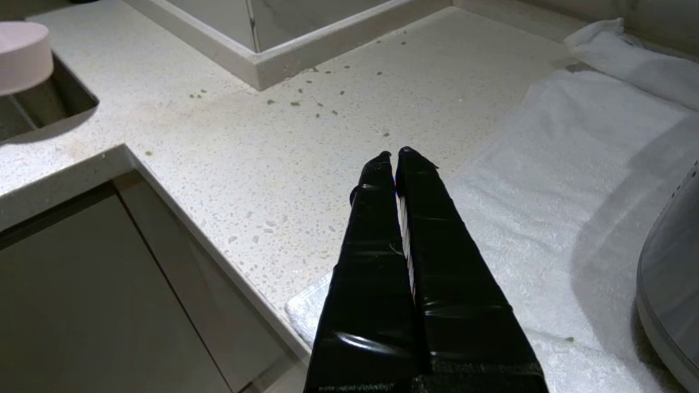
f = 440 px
Point (41, 175) sits 19.0 inches from the camera.
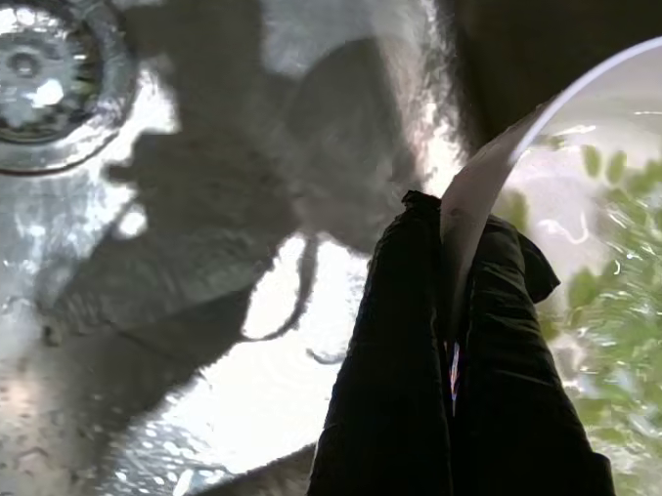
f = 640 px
The sink drain at (15, 62) sits 13.9 inches from the camera.
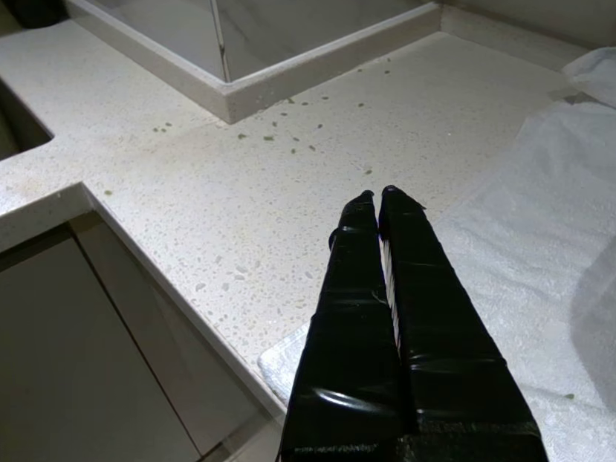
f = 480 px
The white towel at (581, 255) sits 15.6 inches from the camera.
